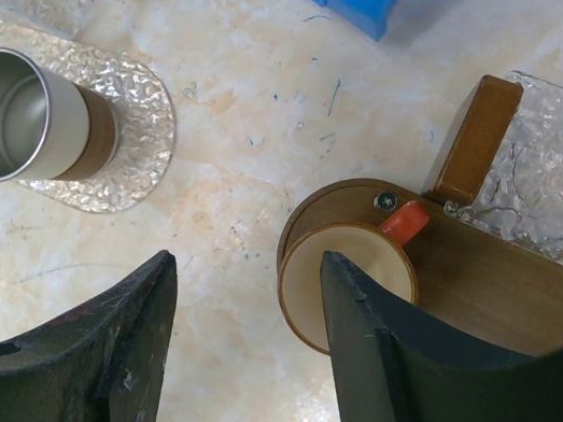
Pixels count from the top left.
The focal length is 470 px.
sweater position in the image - Not visible
